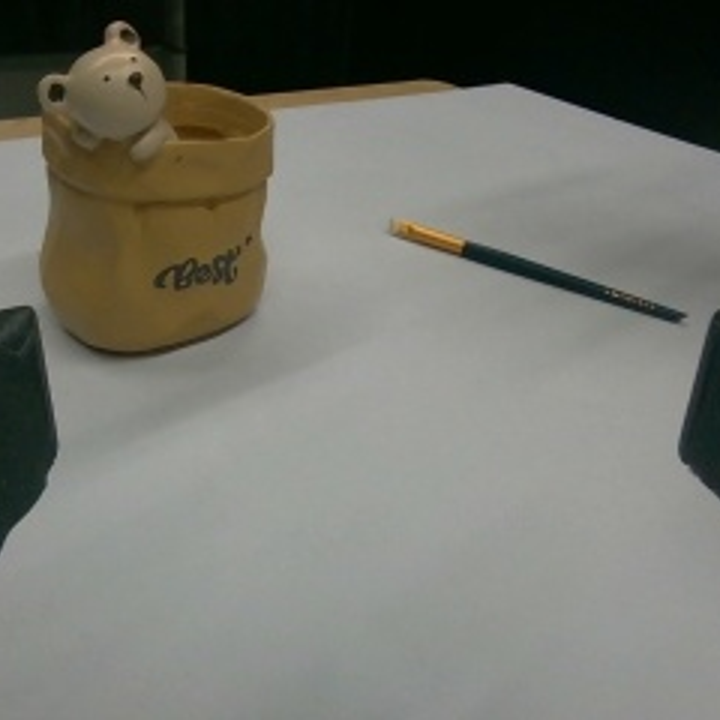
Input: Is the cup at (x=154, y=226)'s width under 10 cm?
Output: yes
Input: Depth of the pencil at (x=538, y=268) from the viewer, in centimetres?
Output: I'd say 32.6 cm.
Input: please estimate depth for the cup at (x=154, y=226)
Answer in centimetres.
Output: Looks like 20.9 cm.
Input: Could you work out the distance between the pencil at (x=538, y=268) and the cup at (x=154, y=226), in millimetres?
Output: I'd say 200 mm.
